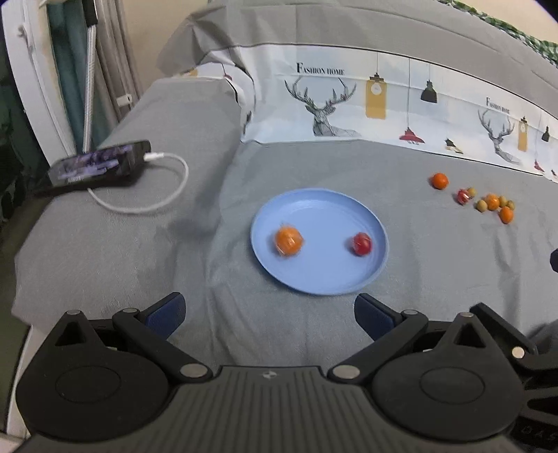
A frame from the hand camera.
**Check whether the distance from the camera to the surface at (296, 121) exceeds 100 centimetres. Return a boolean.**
False

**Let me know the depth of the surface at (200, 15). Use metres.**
0.50 metres

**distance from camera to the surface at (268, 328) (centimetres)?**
30 centimetres

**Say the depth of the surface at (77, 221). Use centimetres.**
20 centimetres

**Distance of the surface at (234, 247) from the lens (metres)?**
0.37 metres

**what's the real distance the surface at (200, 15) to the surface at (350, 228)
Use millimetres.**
680 millimetres

